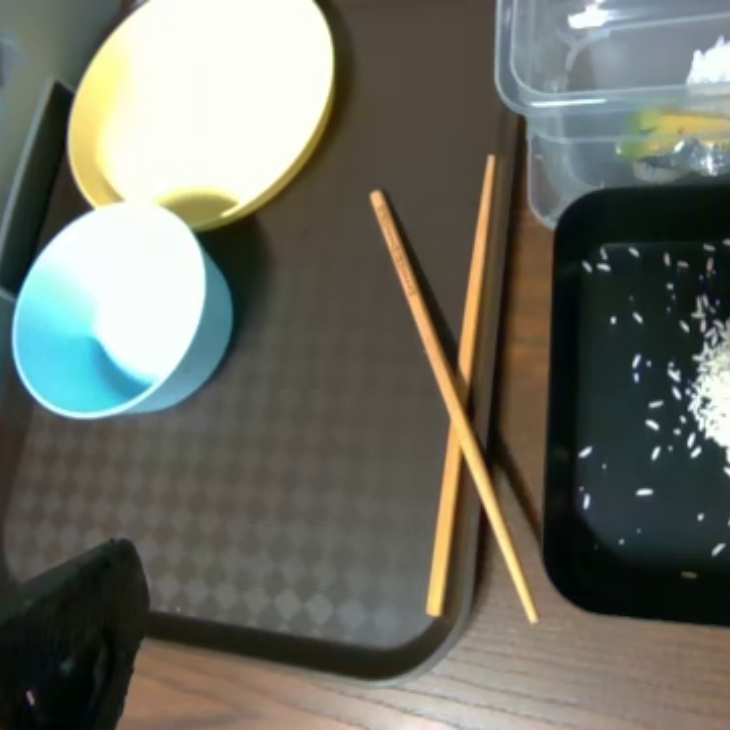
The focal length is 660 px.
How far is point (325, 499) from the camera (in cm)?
33.7
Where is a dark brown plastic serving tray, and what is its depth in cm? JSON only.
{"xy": [266, 487], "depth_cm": 34.7}
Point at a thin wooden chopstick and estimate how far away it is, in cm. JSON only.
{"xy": [436, 355], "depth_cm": 33.3}
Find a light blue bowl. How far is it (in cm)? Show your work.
Position in the image: (122, 331)
Endpoints: (15, 323), (228, 295)
Size in pixels = sqrt((228 - 15)^2 + (323 - 295)^2) = 215 px
Real size ≈ 11.7 cm
Depth = focal length * real size / size in pixels = 660 * 11.7 / 215 = 35.9 cm
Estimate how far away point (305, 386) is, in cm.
35.6
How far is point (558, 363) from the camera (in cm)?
31.5
